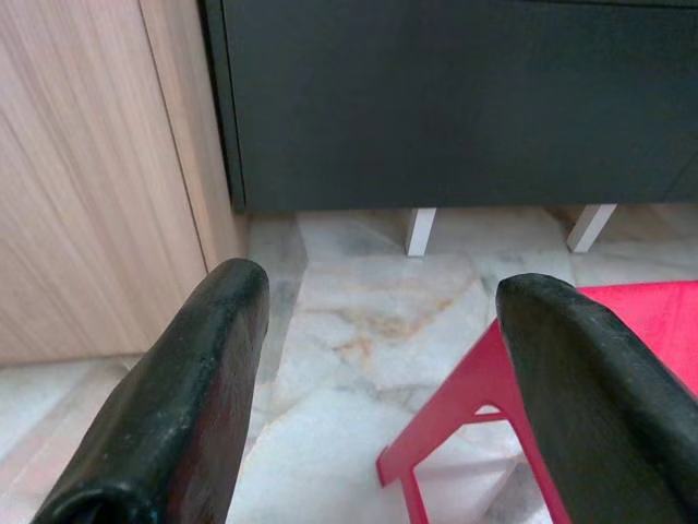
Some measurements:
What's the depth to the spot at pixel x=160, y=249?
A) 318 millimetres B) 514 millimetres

B)

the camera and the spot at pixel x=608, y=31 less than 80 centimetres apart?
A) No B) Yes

B)

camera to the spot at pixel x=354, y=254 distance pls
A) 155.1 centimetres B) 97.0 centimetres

B)

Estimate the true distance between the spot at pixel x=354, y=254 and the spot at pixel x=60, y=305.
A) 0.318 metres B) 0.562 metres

B)

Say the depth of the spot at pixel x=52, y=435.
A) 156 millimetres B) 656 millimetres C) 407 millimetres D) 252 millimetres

B)

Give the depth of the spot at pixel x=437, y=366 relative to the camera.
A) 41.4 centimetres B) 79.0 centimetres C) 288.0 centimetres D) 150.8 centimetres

B)

